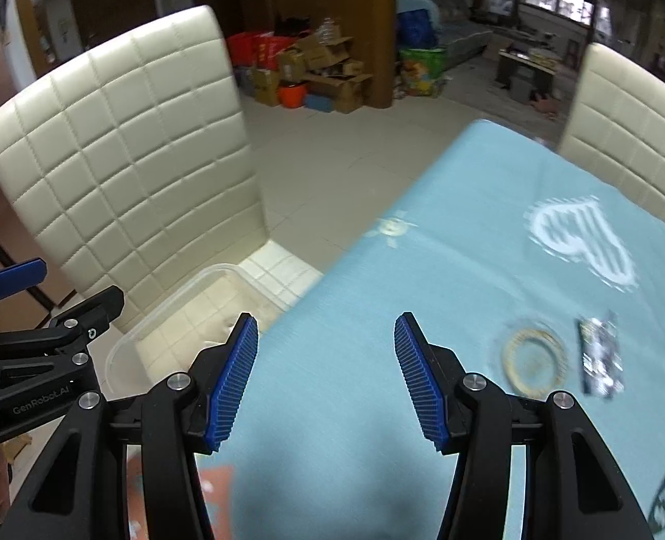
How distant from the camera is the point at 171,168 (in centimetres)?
42.7

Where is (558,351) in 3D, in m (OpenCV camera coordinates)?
(0.188, 0.072, 0.210)

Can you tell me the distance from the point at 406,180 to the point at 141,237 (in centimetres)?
135.2

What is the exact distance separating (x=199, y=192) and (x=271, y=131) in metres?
1.593

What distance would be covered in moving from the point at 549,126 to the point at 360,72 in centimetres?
167.5

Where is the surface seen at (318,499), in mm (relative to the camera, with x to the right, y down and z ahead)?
(-8, 146, 162)

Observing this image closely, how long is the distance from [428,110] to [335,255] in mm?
1515

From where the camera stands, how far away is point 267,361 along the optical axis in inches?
8.75

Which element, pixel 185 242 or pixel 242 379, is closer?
pixel 242 379

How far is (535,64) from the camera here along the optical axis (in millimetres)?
1997

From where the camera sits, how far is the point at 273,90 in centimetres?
202.7

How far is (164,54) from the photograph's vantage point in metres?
0.319

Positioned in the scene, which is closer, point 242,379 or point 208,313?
point 242,379

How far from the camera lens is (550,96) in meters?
2.198

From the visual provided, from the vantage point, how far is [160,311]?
41.9 centimetres

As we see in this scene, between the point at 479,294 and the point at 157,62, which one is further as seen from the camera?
the point at 157,62

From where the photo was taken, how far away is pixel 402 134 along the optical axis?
181.1 cm
